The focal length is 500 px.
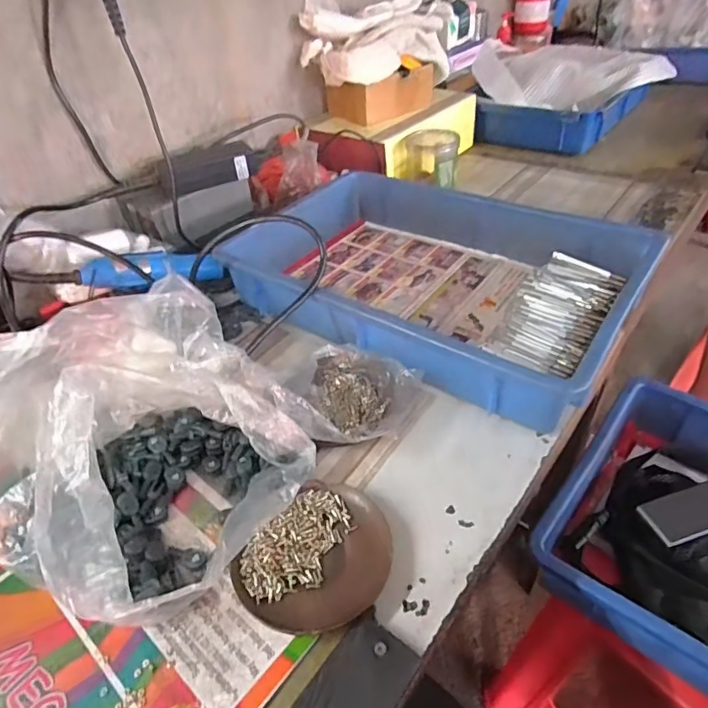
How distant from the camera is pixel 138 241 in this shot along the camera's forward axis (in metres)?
0.639

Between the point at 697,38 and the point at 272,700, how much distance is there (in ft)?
5.487

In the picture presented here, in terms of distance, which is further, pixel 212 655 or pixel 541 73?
pixel 541 73

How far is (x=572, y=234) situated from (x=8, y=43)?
667 mm

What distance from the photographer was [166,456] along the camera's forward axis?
445 millimetres

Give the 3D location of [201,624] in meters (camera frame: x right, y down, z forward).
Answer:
(-0.106, 0.188, 0.349)

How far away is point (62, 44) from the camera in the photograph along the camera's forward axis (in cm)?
57.0

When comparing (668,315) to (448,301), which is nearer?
(448,301)

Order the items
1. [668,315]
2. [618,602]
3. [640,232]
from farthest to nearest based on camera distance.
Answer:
1. [668,315]
2. [640,232]
3. [618,602]

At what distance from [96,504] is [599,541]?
0.493 m

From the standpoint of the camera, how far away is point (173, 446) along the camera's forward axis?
0.451m

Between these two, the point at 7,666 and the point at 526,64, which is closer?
the point at 7,666

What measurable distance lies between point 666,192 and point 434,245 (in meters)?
0.402

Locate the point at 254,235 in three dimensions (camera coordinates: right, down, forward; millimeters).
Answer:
(-133, -158, 667)

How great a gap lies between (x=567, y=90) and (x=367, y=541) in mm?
1023

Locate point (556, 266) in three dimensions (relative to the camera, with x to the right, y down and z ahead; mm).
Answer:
(247, -106, 612)

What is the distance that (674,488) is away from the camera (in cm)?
55.2

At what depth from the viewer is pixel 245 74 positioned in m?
0.781

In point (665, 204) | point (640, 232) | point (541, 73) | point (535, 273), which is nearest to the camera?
point (640, 232)

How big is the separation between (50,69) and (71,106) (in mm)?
41

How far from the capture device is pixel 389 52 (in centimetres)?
79.6

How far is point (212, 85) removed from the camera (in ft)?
2.444

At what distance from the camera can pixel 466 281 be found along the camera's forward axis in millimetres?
636
